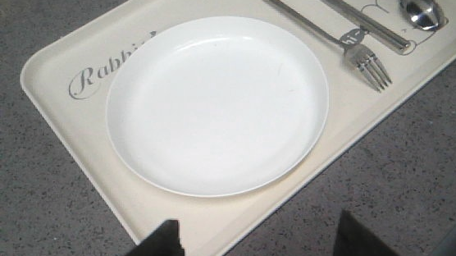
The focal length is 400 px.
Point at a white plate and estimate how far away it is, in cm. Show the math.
Location: (217, 105)
Endpoints: (107, 106), (327, 106)
Apparent span = 327 - 107 = 220 px
Actual span: about 18.2 cm
Distance = focal length * actual span / apparent span = 400 * 18.2 / 220 = 33.1 cm
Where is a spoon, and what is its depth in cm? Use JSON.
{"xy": [423, 12], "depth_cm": 38.5}
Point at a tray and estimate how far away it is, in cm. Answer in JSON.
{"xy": [66, 78], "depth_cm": 37.7}
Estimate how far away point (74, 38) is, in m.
0.391
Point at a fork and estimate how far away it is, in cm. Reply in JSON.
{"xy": [359, 56], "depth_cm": 35.2}
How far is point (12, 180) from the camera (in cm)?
32.7
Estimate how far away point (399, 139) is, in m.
0.327
